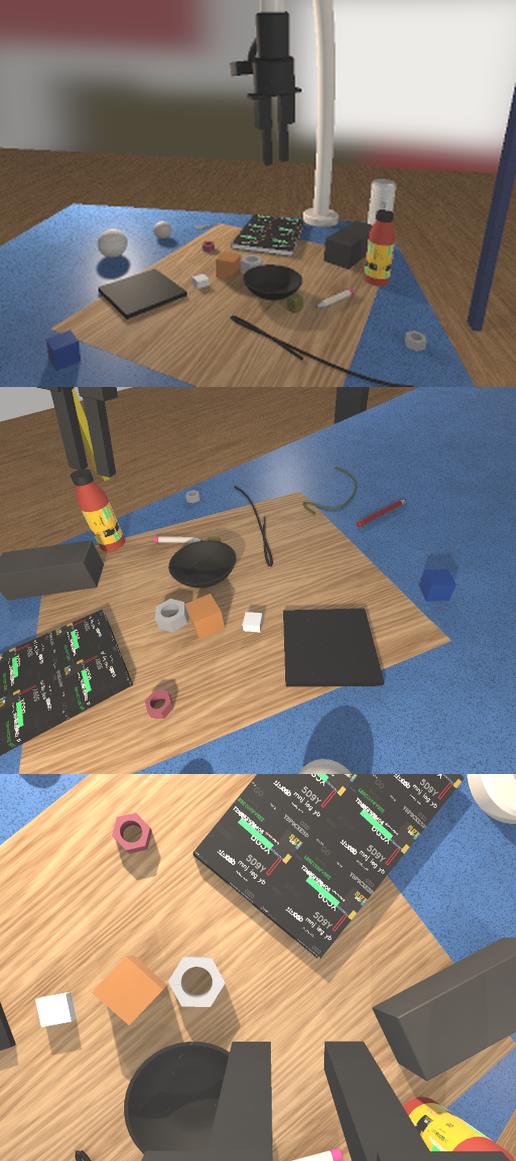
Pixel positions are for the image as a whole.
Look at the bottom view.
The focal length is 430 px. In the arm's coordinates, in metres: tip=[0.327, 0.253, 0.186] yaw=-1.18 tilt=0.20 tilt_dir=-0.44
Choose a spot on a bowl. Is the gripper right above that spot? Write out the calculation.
Bowl: pixel (176, 1097)
Spot straight below the gripper: (244, 990)
Offset right in the picture ≈ -0.058 m
Offset up in the picture ≈ -0.088 m
Picture right, in the arm's axes = (cos(yaw), sin(yaw)) = (cos(-1.18), sin(-1.18)) = (0.381, -0.925)
Picture up, in the arm's axes = (-sin(yaw), cos(yaw)) = (0.925, 0.381)
Move = offset right × picture right + offset up × picture up = -0.058 × (0.381, -0.925) + (-0.088) × (0.925, 0.381) = (-0.103, 0.020) m
Target = tip + move = (0.327, 0.253) + (-0.103, 0.020) = (0.224, 0.273) m
Length of the move = √((-0.103)² + 0.020²) = 0.105 m
Lined up (within 0.02 m)? 0.105 ≥ 0.02, so no
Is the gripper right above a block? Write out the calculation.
Block: pixel (56, 1009)
Spot straight below the gripper: (244, 990)
Offset right in the picture ≈ -0.146 m
Offset up in the picture ≈ -0.011 m
Picture right, in the arm's axes = (cos(yaw), sin(yaw)) = (cos(-1.18), sin(-1.18)) = (0.381, -0.925)
Picture up, in the arm's axes = (-sin(yaw), cos(yaw)) = (0.925, 0.381)
Move = offset right × picture right + offset up × picture up = -0.146 × (0.381, -0.925) + (-0.011) × (0.925, 0.381) = (-0.066, 0.131) m
Target = tip + move = (0.327, 0.253) + (-0.066, 0.131) = (0.261, 0.384) m
Length of the move = √((-0.066)² + 0.131²) = 0.147 m
Lined up (within 0.02 m)? 0.147 ≥ 0.02, so no
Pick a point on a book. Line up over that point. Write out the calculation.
Book: pixel (319, 844)
Spot straight below the gripper: (244, 990)
Offset right in the picture ≈ 0.062 m
Offset up in the picture ≈ 0.118 m
Picture right, in the arm's axes = (cos(yaw), sin(yaw)) = (cos(-1.18), sin(-1.18)) = (0.381, -0.925)
Picture up, in the arm's axes = (-sin(yaw), cos(yaw)) = (0.925, 0.381)
Move = offset right × picture right + offset up × picture up = 0.062 × (0.381, -0.925) + 0.118 × (0.925, 0.381) = (0.133, -0.012) m
Target = tip + move = (0.327, 0.253) + (0.133, -0.012) = (0.460, 0.241) m
Length of the move = √(0.133² + (-0.012)²) = 0.134 m
Already lined up (within 0.02 m)? 0.134 ≥ 0.02, so no
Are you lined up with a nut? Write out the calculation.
Nut: pixel (188, 996)
Spot straight below the gripper: (244, 990)
Offset right in the picture ≈ -0.045 m
Offset up in the picture ≈ -0.003 m
Picture right, in the arm's axes = (cos(yaw), sin(yaw)) = (cos(-1.18), sin(-1.18)) = (0.381, -0.925)
Picture up, in the arm's axes = (-sin(yaw), cos(yaw)) = (0.925, 0.381)
Move = offset right × picture right + offset up × picture up = -0.045 × (0.381, -0.925) + (-0.003) × (0.925, 0.381) = (-0.020, 0.040) m
Target = tip + move = (0.327, 0.253) + (-0.020, 0.040) = (0.307, 0.293) m
Length of the move = √((-0.020)² + 0.040²) = 0.045 m
Lined up (within 0.02 m)? 0.045 ≥ 0.02, so no
